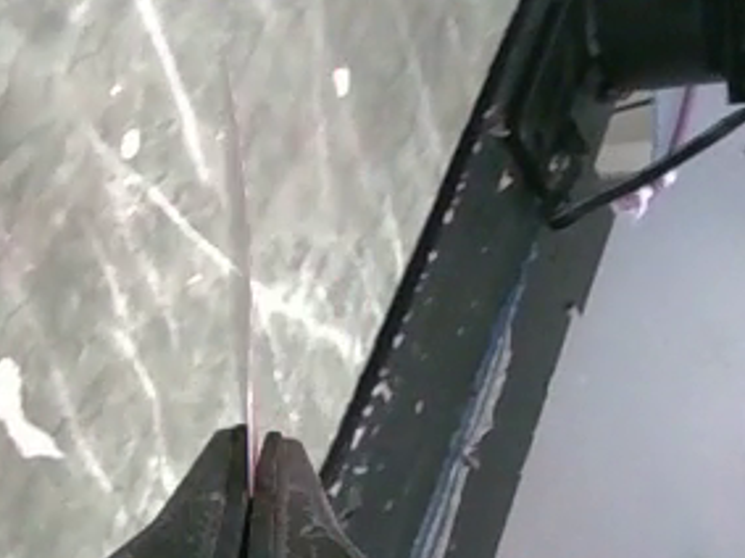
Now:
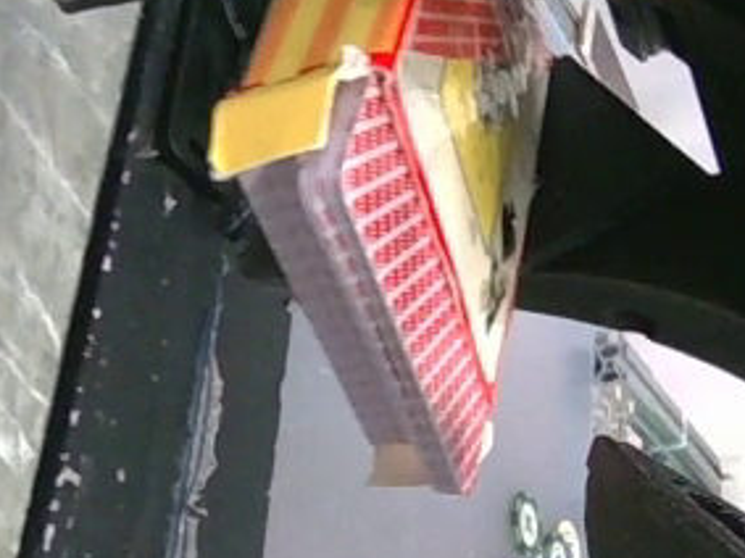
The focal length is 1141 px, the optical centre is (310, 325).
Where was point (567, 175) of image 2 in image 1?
out of view
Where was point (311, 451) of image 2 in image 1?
[558, 453]
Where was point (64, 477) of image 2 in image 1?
[379, 390]
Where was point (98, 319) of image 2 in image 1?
[432, 262]
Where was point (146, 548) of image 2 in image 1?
[422, 479]
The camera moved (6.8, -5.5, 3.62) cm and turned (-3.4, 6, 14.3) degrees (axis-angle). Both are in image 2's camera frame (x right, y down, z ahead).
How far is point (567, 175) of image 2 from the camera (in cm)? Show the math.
Same point in image 1: out of view, so can't triangulate
Estimated depth ≈ 20.2 cm
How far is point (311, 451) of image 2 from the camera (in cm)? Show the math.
Same point in image 1: (558, 453)
Lens distortion: small
Without the rotation = (558, 453) rotated by (3.4, -6, -14.3) degrees = (451, 335)
Parallax in x = 451 - 311 = 140 px
Pixels from centre = 451 - 310 = 141 px
Depth = (focal length · move right - pixels from centre · move ahead) / parallax = (1141 · 6.8 - 141 · 3.62) / 140 = (7758.8 - 510.42) / 140 = 7248.38 / 140 = 51.8 cm
